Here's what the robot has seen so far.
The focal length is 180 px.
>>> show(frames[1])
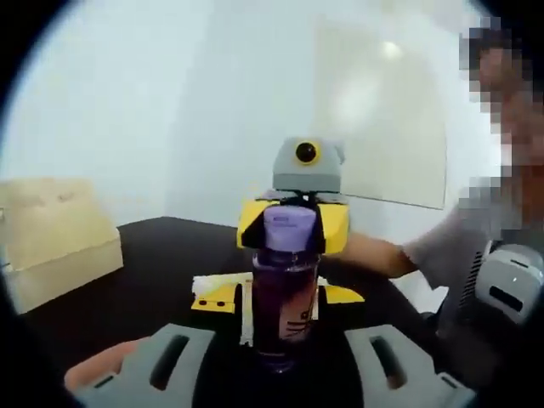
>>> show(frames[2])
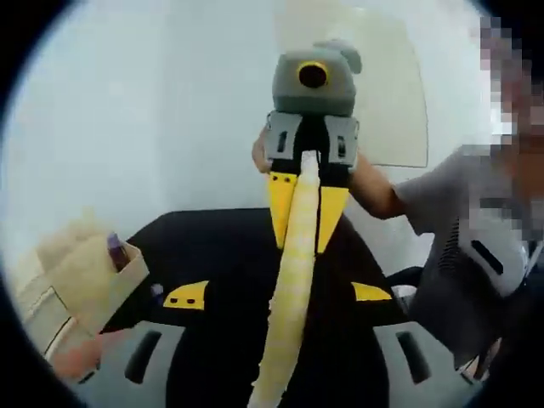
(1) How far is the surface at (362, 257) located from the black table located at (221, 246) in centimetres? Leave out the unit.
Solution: 31.7
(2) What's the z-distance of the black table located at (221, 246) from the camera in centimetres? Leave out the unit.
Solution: 40.7
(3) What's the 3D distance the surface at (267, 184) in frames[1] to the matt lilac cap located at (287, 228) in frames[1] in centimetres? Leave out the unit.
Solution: 49.2
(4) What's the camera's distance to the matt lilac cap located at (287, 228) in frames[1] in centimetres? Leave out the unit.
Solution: 7.9
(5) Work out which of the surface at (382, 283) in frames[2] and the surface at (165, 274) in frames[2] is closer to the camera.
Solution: surface at (382, 283) in frames[2]
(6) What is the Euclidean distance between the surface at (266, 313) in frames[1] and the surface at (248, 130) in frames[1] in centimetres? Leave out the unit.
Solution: 56.4
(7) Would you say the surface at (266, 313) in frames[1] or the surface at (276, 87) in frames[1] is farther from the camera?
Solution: surface at (276, 87) in frames[1]
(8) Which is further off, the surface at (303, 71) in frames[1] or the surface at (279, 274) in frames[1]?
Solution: surface at (303, 71) in frames[1]
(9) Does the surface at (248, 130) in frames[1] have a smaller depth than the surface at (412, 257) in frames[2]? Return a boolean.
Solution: True
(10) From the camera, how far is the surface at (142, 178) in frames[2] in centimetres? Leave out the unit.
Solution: 53.0
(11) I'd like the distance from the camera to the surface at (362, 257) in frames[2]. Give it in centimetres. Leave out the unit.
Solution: 32.8
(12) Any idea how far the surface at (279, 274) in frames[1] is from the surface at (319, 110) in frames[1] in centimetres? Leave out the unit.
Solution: 57.6
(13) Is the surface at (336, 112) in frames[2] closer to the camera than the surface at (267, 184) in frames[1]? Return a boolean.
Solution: True
